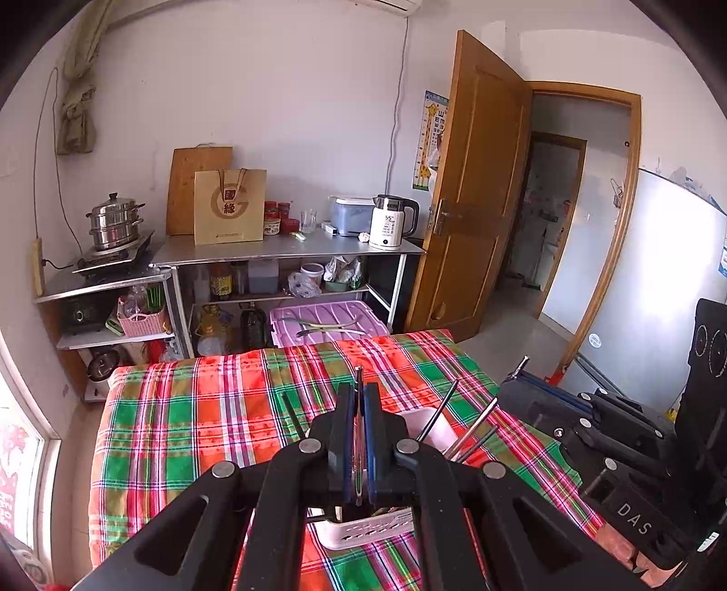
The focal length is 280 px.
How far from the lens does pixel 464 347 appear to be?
1.916 metres

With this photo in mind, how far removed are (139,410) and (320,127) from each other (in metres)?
1.435

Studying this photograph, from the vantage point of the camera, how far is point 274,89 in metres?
0.988

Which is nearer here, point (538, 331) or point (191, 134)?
point (191, 134)

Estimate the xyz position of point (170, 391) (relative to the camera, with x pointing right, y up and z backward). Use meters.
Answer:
(-0.335, -0.129, -0.399)

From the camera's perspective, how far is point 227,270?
1.260 meters

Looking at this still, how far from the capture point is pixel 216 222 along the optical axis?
100.4 centimetres

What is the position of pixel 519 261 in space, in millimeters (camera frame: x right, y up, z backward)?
(2128, 762, -3254)

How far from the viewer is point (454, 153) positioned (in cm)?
109.8

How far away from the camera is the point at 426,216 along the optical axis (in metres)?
1.594

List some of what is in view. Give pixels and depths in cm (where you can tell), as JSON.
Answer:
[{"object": "thin chopstick", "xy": [358, 378]}, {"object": "purple bin", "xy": [327, 321], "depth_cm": 138.0}, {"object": "wooden door", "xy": [477, 191], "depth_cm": 129.9}, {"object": "plaid tablecloth", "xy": [191, 418], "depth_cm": 36.5}, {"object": "pink utensil holder", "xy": [364, 534], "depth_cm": 24.3}]

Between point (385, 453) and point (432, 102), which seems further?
point (432, 102)

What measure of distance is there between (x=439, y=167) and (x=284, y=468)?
4.460ft

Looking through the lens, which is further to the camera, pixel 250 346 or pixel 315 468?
pixel 250 346

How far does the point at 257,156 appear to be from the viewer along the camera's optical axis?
1.153 meters

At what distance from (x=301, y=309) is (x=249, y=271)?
339mm

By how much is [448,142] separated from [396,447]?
4.414 feet

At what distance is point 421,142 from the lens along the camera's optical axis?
4.762 ft
